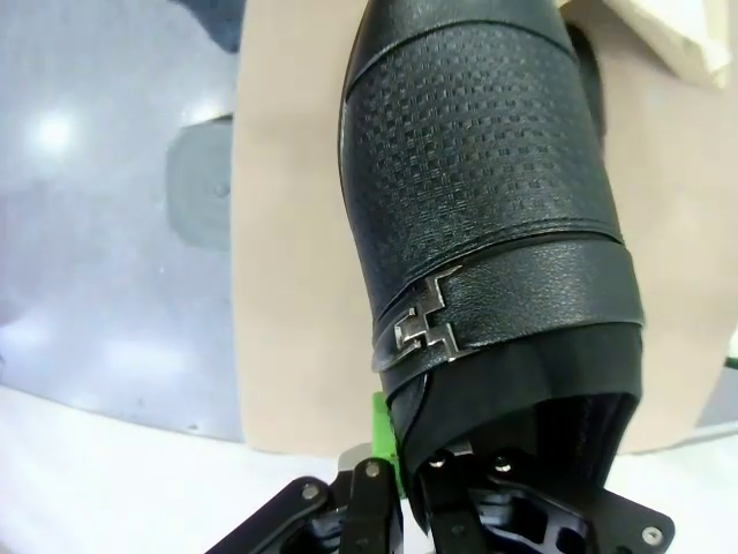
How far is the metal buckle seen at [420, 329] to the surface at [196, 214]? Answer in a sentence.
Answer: It's about 877 mm.
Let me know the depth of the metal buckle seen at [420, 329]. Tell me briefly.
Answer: About 104 mm from the camera.
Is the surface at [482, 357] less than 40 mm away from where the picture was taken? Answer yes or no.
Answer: No.
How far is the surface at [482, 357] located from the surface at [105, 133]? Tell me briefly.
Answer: About 1406 mm, straight-line.
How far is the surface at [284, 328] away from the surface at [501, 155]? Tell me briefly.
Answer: Around 306 mm, point to point.
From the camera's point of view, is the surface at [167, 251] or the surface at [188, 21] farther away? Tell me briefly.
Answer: The surface at [167, 251].
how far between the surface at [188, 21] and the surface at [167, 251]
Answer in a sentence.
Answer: They're about 718 mm apart.
